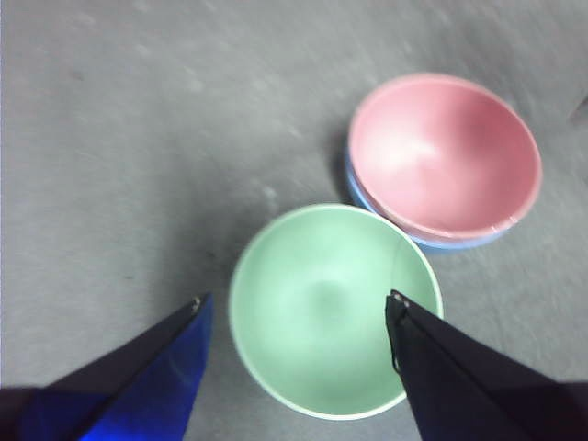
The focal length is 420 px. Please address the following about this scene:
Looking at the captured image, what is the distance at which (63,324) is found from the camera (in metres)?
0.358

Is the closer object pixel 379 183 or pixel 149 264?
pixel 149 264

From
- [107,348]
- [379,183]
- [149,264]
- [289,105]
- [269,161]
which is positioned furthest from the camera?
[289,105]

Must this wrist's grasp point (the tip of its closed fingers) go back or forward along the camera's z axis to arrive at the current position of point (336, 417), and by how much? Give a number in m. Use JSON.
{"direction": "forward", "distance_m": 0.132}

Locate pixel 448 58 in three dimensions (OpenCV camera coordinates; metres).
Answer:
(0.180, -0.199, 0.513)

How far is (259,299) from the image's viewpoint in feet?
1.089

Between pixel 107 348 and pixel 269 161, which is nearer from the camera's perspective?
pixel 107 348

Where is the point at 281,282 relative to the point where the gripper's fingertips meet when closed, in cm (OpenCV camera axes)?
(-1.7, 2.6, 22.4)

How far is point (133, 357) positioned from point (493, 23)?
0.607 m

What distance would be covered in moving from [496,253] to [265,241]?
0.231 m

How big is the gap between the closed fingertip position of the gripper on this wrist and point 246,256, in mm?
182

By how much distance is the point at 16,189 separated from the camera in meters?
0.411

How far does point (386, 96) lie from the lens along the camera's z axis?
1.233 feet

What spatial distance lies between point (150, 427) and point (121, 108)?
43.9 cm

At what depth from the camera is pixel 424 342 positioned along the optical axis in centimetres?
10.1

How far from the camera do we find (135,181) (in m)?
0.421

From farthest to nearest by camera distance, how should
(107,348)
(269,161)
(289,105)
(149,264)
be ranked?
(289,105) > (269,161) > (149,264) > (107,348)

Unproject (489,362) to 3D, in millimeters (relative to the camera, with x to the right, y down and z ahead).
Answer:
(39, 29, 86)

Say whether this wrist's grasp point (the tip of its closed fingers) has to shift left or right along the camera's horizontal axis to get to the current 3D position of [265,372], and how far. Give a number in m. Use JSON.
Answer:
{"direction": "left", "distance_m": 0.024}

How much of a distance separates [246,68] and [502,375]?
1.556 feet

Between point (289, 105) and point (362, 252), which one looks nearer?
point (362, 252)

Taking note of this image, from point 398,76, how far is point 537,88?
0.542ft

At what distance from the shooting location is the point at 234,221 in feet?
1.335

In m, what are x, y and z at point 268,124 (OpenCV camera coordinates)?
(-0.036, -0.107, 0.460)

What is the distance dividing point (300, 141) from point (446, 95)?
0.152 meters

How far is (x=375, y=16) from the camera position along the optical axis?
54.0 centimetres

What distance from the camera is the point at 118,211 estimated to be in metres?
0.405
